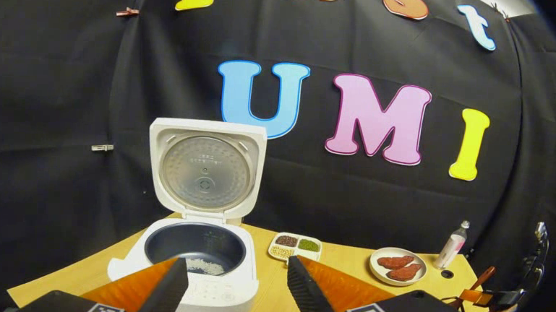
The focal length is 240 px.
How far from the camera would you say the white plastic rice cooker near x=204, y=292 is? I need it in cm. 25.6 centimeters
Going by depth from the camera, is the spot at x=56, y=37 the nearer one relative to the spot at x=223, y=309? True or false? false
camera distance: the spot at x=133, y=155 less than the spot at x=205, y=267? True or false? false
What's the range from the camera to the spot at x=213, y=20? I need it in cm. 72.3 centimeters
